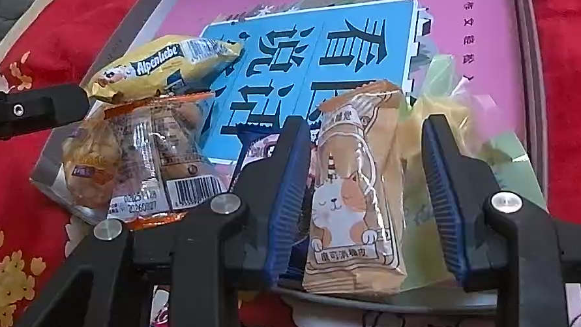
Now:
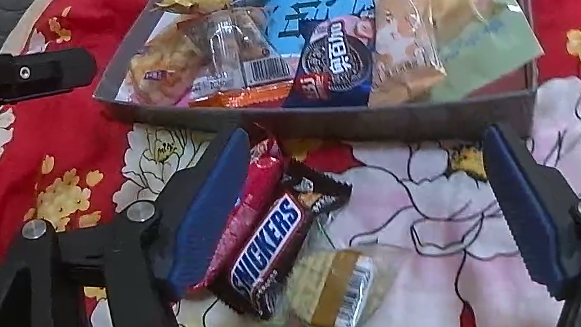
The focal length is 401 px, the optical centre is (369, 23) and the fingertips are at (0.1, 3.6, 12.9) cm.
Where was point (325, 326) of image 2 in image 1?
out of view
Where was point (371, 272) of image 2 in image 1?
out of view
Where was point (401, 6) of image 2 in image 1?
[349, 156]
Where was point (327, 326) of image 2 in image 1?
out of view
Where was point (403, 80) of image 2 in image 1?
[347, 268]
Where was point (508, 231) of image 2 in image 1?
out of view
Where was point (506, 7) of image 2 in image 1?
[509, 158]
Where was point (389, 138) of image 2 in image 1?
[338, 309]
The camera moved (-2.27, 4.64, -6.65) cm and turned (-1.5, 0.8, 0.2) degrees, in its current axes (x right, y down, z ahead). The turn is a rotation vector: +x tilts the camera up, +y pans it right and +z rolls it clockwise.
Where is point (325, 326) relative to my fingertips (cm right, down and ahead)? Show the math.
Same point in image 1: out of view, so can't triangulate
Depth: about 12.1 cm
Right of the camera: about -1.7 cm
Down from the camera: about 11.6 cm
From the fingertips = (right, down, depth) - fingertips = (-1.7, 11.6, 12.1) - (0.1, 3.6, 12.9) = (-1.8, 8.0, -0.8) cm
Between the fingers? no
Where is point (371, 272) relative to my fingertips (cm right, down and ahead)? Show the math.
Same point in image 1: out of view, so can't triangulate
Depth: about 13.8 cm
Right of the camera: about 0.1 cm
Down from the camera: about 9.9 cm
From the fingertips = (right, down, depth) - fingertips = (0.1, 9.9, 13.8) - (0.1, 3.6, 12.9) = (0.0, 6.3, 0.9) cm
Between the fingers? no
